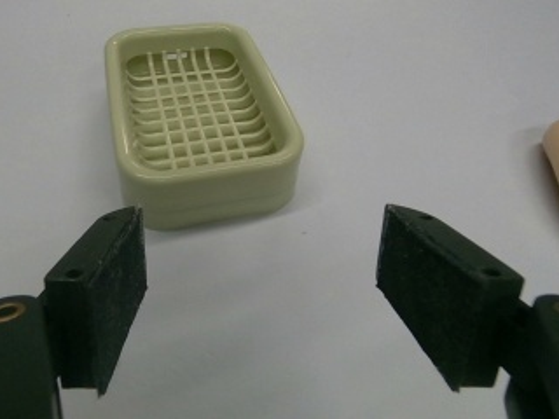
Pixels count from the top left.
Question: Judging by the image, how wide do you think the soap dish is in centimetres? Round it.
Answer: For the soap dish, the width is 8 centimeters.

